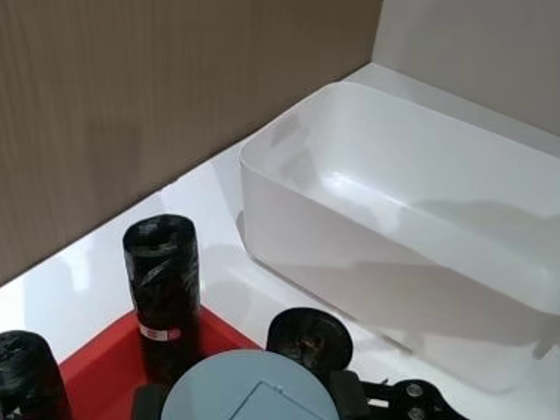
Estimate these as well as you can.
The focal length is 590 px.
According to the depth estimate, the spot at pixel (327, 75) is 842 mm from the camera.
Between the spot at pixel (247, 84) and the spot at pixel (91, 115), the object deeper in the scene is the spot at pixel (247, 84).
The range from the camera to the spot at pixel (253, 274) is 580 mm.
